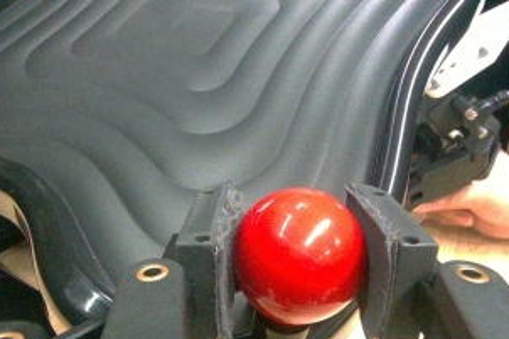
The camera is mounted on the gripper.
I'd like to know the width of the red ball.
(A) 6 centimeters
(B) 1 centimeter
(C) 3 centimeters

C

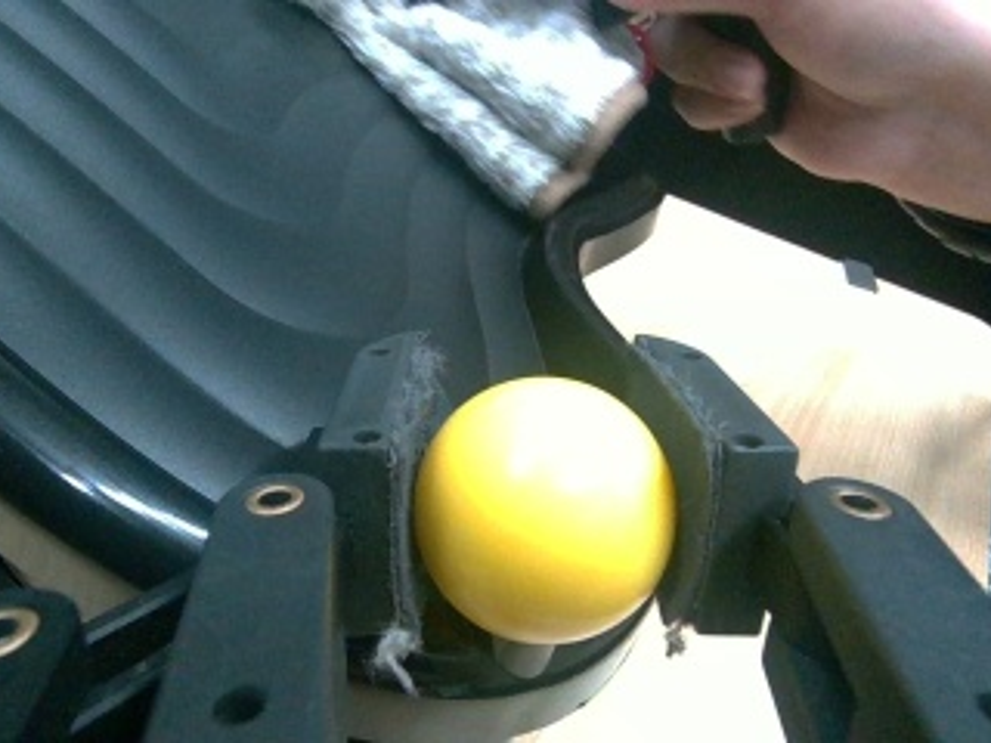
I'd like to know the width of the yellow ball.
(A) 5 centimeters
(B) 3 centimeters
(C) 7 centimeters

B

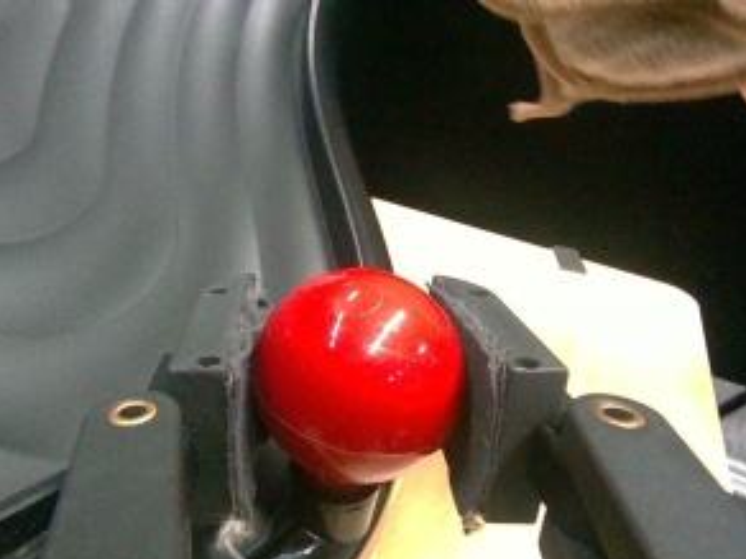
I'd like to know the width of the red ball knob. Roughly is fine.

3 centimeters

